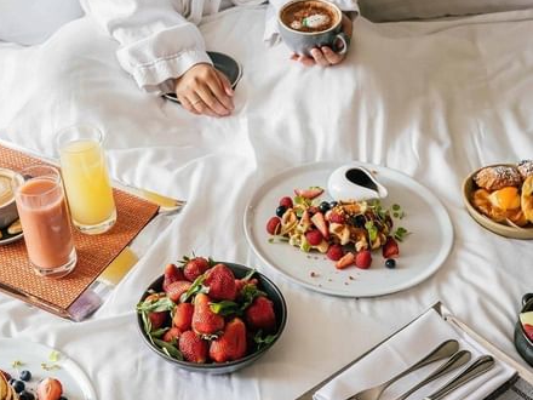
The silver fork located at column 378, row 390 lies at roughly 1378 mm from the camera.
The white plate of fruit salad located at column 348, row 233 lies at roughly 1580 mm from the camera.
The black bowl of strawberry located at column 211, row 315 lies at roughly 1397 mm from the camera.
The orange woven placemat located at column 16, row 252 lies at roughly 1640 mm from the camera.
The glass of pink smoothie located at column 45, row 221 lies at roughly 1539 mm from the camera.
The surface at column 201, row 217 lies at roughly 1666 mm from the camera.
